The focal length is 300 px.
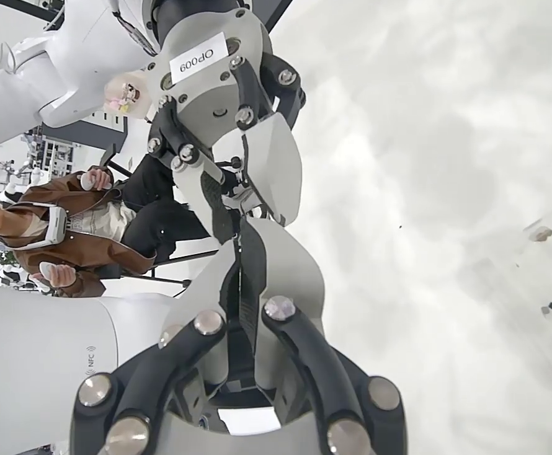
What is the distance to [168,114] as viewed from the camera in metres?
0.149

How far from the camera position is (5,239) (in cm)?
97.3

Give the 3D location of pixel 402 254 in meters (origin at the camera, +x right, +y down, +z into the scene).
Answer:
(0.109, 0.025, 0.269)

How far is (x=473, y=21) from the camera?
236mm

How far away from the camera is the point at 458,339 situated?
23.1 centimetres

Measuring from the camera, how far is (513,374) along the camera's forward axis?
0.667 feet

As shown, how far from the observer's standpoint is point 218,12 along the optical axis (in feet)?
0.500

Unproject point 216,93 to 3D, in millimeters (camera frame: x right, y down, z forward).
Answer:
(-31, -67, 147)

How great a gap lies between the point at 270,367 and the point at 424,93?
27.3cm

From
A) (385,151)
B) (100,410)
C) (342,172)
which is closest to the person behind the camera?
(100,410)

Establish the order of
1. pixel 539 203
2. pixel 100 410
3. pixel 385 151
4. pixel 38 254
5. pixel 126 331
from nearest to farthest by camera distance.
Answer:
pixel 100 410 → pixel 539 203 → pixel 385 151 → pixel 126 331 → pixel 38 254

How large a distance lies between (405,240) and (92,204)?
1.184m

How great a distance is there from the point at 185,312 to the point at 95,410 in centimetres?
3.3

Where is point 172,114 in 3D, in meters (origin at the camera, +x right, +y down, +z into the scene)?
(-0.054, -0.058, 0.149)

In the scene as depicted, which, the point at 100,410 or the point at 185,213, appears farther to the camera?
the point at 185,213

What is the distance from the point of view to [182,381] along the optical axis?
0.071m

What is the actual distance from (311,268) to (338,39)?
34.0 cm

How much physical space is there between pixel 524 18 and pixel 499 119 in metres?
0.077

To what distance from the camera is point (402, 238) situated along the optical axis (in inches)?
10.63

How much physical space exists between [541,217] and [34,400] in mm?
523

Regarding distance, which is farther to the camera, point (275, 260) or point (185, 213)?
point (185, 213)

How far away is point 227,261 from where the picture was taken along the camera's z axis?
107 mm
